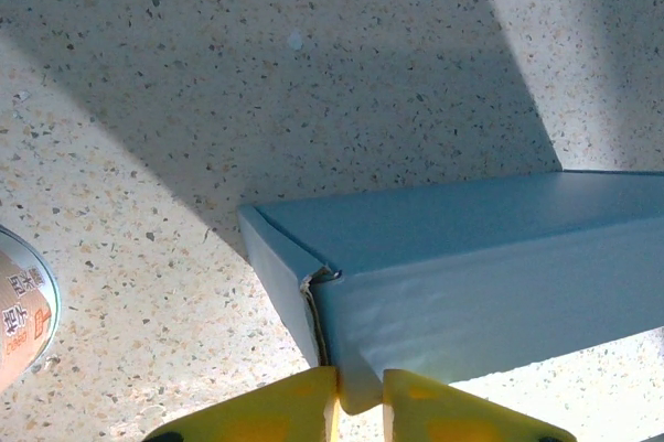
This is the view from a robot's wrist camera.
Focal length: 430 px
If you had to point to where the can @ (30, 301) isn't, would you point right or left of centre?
right
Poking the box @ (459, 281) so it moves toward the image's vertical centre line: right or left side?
right
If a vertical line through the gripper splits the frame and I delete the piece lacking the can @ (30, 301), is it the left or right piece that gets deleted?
right
